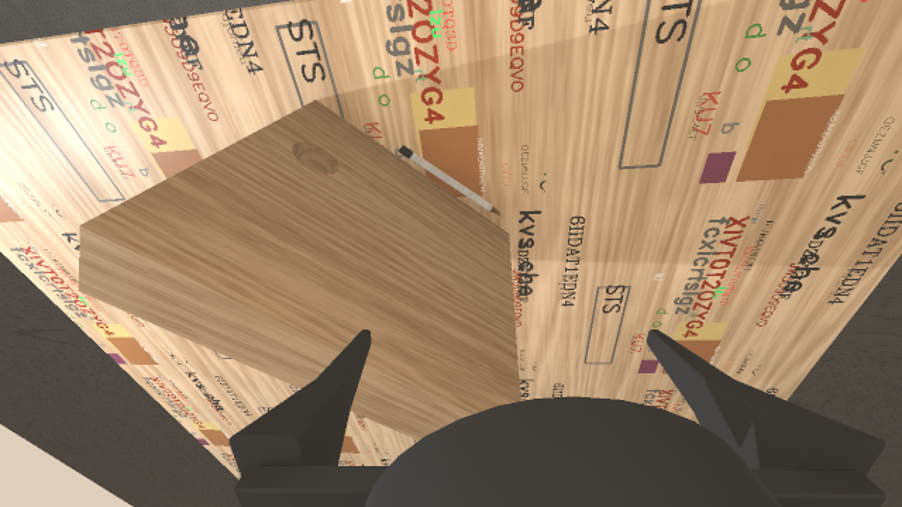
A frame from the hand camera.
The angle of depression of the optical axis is 54 deg.
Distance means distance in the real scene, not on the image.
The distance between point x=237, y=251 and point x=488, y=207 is 22.4 centimetres.
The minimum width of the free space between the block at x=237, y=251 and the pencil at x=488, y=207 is 0.6 centimetres.
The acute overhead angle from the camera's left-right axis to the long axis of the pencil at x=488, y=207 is 34 deg.
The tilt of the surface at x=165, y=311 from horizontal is 0 deg.
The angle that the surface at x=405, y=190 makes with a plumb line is 0 deg.
